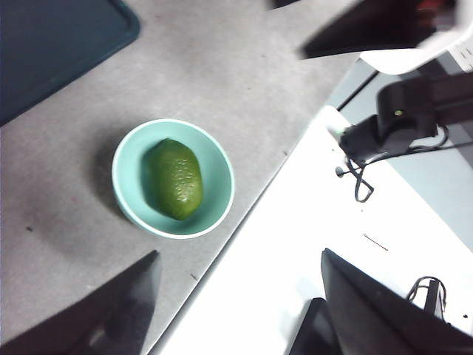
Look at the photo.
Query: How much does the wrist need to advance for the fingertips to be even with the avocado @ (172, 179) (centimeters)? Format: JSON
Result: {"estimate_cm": 20.0}
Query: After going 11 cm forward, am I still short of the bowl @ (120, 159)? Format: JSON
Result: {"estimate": true}
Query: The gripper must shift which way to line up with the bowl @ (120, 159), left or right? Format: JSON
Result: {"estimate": "left"}
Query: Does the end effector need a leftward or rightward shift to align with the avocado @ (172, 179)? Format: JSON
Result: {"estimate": "left"}
